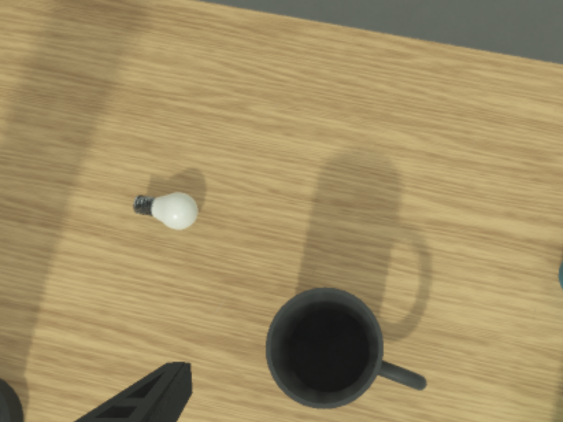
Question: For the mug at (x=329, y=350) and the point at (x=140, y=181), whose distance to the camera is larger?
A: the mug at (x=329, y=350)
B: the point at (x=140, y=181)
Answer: B: the point at (x=140, y=181)

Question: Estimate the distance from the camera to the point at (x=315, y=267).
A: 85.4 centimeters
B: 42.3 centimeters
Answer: B: 42.3 centimeters

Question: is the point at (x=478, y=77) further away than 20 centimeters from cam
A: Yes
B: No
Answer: A: Yes

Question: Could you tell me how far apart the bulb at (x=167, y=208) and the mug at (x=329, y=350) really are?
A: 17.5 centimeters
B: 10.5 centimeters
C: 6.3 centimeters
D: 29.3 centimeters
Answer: A: 17.5 centimeters

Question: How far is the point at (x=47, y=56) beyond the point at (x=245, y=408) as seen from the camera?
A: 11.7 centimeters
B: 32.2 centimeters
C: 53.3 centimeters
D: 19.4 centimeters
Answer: A: 11.7 centimeters

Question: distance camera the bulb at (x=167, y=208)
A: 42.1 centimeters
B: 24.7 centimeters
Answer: A: 42.1 centimeters

